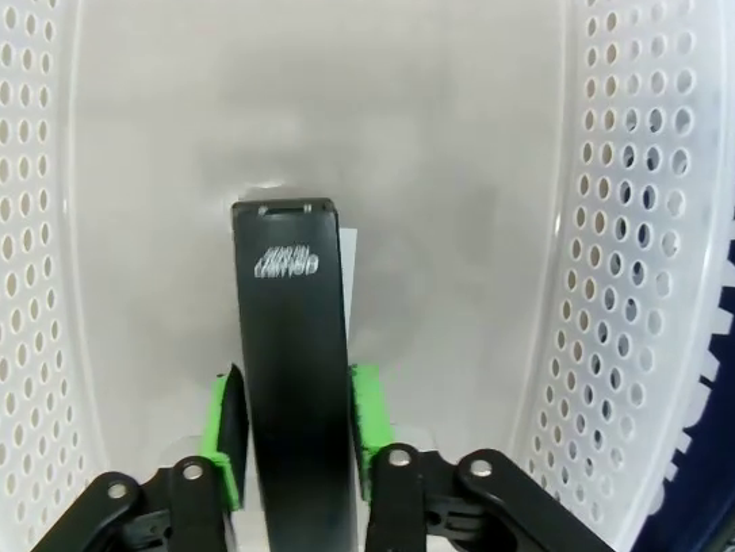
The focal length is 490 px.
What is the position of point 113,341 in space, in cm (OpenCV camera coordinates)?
(-9.8, 2.5, 17.2)

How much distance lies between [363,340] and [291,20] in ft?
0.388

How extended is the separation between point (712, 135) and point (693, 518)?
13.8cm

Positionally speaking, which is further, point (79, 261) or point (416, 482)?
point (79, 261)

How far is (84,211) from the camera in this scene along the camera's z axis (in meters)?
0.158

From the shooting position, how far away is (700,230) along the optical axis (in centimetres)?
11.4

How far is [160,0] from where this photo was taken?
0.468 ft

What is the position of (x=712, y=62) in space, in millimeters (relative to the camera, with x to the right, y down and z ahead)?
(95, -58, 102)

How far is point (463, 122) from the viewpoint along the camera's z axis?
0.167m

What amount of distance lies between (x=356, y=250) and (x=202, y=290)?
5.8cm

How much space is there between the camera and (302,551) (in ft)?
0.449

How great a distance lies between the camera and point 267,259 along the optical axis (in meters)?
0.126

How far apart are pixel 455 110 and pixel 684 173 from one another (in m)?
0.081

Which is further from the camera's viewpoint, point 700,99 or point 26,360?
point 26,360

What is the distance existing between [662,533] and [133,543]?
19.3 centimetres

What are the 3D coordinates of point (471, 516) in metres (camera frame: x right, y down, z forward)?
(0.023, 0.051, 0.095)

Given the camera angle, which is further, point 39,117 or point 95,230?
point 95,230

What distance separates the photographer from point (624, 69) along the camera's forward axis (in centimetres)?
13.6

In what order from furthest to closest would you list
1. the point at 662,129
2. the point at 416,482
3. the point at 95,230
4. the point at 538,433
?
the point at 538,433 → the point at 95,230 → the point at 662,129 → the point at 416,482

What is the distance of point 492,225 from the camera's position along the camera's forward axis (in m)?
0.178

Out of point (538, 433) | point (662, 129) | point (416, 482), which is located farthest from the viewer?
point (538, 433)

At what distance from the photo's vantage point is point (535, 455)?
191mm

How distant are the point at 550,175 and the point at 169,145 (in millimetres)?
139
